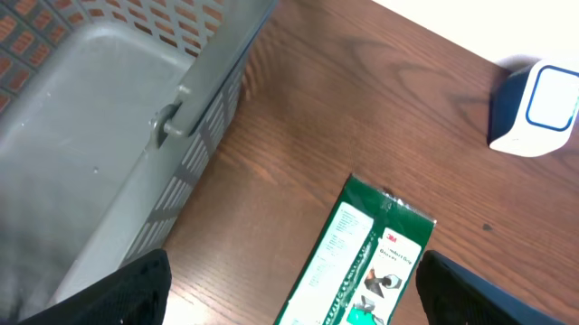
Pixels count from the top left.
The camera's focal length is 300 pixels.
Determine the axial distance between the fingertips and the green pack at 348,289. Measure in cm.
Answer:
Approx. 20.0 centimetres.
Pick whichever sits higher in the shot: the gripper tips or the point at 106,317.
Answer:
The gripper tips are higher in the shot.
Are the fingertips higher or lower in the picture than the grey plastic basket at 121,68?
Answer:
In the picture, the fingertips appear lower than the grey plastic basket at 121,68.
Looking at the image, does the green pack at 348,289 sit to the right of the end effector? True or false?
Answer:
True
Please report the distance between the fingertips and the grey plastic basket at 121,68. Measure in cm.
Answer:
Looks like 39.6 centimetres.
